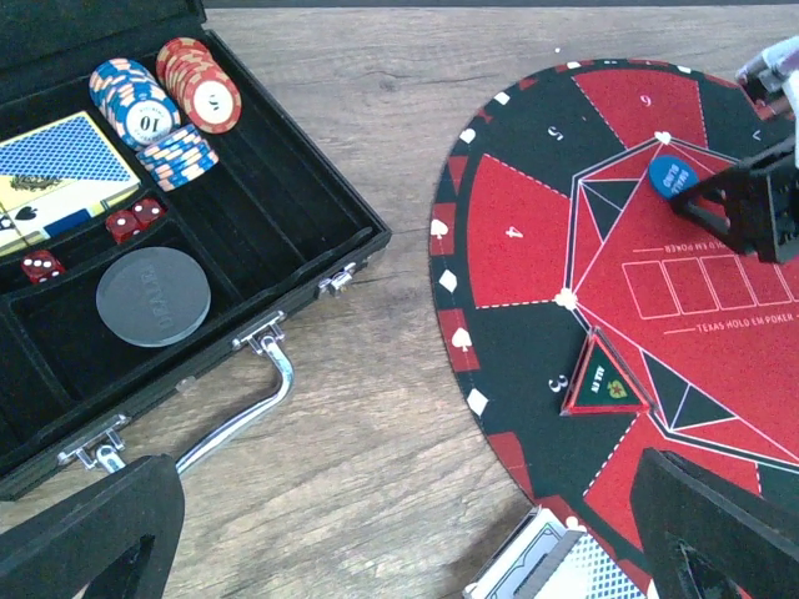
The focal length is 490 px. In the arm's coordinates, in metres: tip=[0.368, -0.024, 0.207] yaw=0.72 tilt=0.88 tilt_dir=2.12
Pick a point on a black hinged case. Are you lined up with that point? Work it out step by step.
Black hinged case: pixel (279, 231)
Where the gripper would land if it went straight down: (338, 509)
Error right in the picture ≈ -0.047 m
Error up in the picture ≈ 0.159 m
Picture right, in the arm's axes = (cos(yaw), sin(yaw)) = (cos(0.72), sin(0.72)) = (0.752, 0.659)
Picture up, in the arm's axes = (-sin(yaw), cos(yaw)) = (-0.659, 0.752)
Move = error right * picture right + error up * picture up = -0.047 * (0.752, 0.659) + 0.159 * (-0.659, 0.752) = (-0.140, 0.089) m
New position = tip + move = (0.368, -0.024) + (-0.140, 0.089) = (0.228, 0.065) m
Length of the move = sqrt((-0.140)^2 + 0.089^2) = 0.166 m
Lined up (within 0.02 m)? 0.166 >= 0.02, so no
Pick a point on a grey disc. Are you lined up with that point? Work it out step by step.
Grey disc: pixel (154, 292)
Where the gripper would land if it went straight down: (338, 509)
Error right in the picture ≈ -0.113 m
Error up in the picture ≈ 0.115 m
Picture right, in the arm's axes = (cos(yaw), sin(yaw)) = (cos(0.72), sin(0.72)) = (0.752, 0.659)
Picture up, in the arm's axes = (-sin(yaw), cos(yaw)) = (-0.659, 0.752)
Move = error right * picture right + error up * picture up = -0.113 * (0.752, 0.659) + 0.115 * (-0.659, 0.752) = (-0.161, 0.012) m
New position = tip + move = (0.368, -0.024) + (-0.161, 0.012) = (0.207, -0.012) m
Length of the move = sqrt((-0.161)^2 + 0.012^2) = 0.161 m
Lined up (within 0.02 m)? 0.161 >= 0.02, so no
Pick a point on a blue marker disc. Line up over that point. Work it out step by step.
Blue marker disc: pixel (672, 175)
Where the gripper would land if it went straight down: (338, 509)
Error right in the picture ≈ 0.269 m
Error up in the picture ≈ 0.259 m
Picture right, in the arm's axes = (cos(yaw), sin(yaw)) = (cos(0.72), sin(0.72)) = (0.752, 0.659)
Picture up, in the arm's axes = (-sin(yaw), cos(yaw)) = (-0.659, 0.752)
Move = error right * picture right + error up * picture up = 0.269 * (0.752, 0.659) + 0.259 * (-0.659, 0.752) = (0.032, 0.372) m
New position = tip + move = (0.368, -0.024) + (0.032, 0.372) = (0.400, 0.348) m
Length of the move = sqrt(0.032^2 + 0.372^2) = 0.373 m
Lined up already (within 0.02 m)? 0.373 >= 0.02, so no
